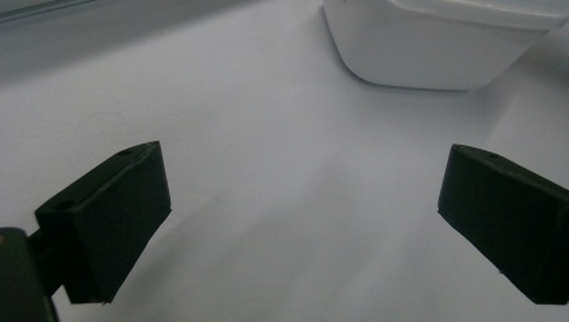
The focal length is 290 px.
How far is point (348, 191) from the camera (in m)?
0.143
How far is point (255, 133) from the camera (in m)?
0.149
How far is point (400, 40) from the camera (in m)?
0.157
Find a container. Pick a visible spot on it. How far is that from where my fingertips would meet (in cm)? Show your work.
Where the fingertips would meet: pixel (310, 177), depth ≈ 11.2 cm
Container: pixel (430, 54), depth ≈ 16.6 cm
Forward = object depth - fingertip depth = 16.6 - 11.2 = 5.4 cm
Right of the fingertips ≈ 7.4 cm
Down from the fingertips ≈ -6.8 cm
Total distance = sqrt(forward^2 + right^2 + down^2) = sqrt(5.4^2 + 7.4^2 + (-6.8)^2) = 11.4 cm
